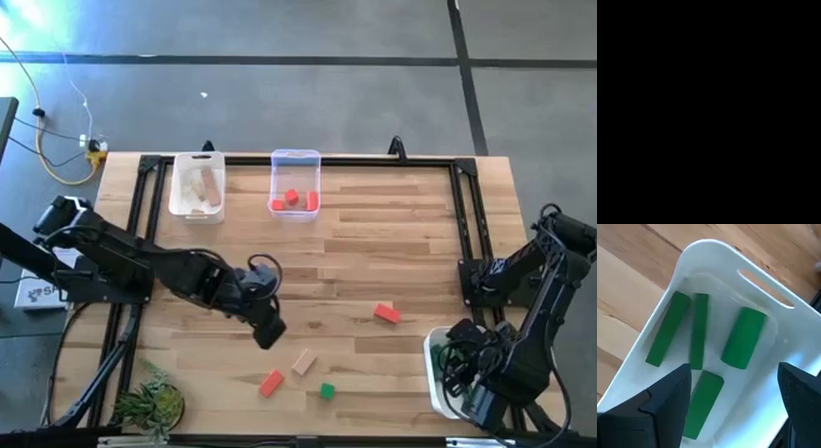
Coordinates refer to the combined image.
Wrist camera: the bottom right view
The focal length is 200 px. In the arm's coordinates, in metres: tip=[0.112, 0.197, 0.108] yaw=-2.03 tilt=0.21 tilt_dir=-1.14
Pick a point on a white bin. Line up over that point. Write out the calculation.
White bin: pixel (720, 373)
Where the gripper would land: (713, 332)
Gap right in the image: about 0.007 m
Gap up in the image: about -0.049 m
Image right, in the arm's axes = (cos(yaw), sin(yaw)) = (cos(-2.03), sin(-2.03)) = (-0.443, -0.896)
Image up, in the arm's axes = (-sin(yaw), cos(yaw)) = (0.896, -0.443)
Move = gap right * image right + gap up * image up = 0.007 * (-0.443, -0.896) + (-0.049) * (0.896, -0.443) = (-0.047, 0.015) m
Target = tip + move = (0.112, 0.197) + (-0.047, 0.015) = (0.065, 0.212) m
Distance to move = sqrt((-0.047)^2 + 0.015^2) = 0.049 m
Lined up to begin with (within 0.02 m)? 0.049 >= 0.02, so no
